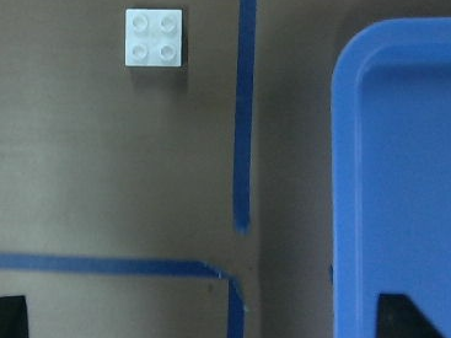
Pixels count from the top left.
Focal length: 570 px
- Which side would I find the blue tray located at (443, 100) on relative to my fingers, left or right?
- right
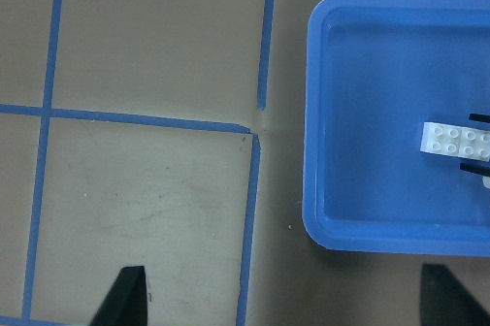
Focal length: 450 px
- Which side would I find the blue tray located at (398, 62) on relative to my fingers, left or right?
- right
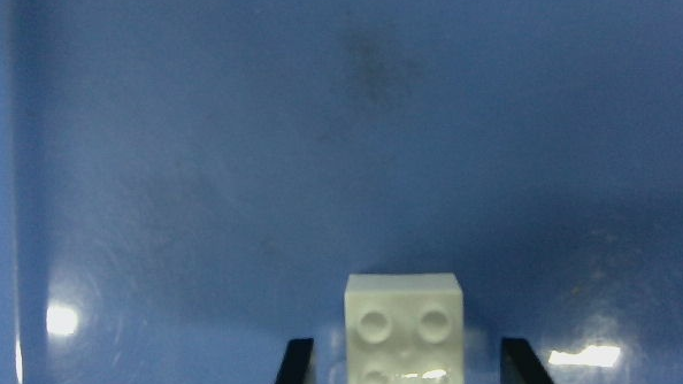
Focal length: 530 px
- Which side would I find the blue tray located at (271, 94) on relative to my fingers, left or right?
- left
